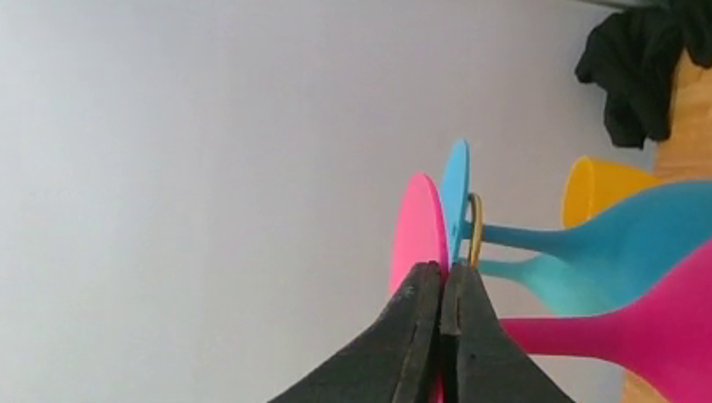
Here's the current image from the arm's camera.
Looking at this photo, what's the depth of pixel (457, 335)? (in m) 0.101
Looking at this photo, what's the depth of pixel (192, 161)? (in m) 0.931
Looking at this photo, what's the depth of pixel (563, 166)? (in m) 0.945
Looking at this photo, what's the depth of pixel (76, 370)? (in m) 0.944
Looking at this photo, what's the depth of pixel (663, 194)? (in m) 0.311
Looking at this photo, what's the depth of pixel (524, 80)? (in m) 0.937
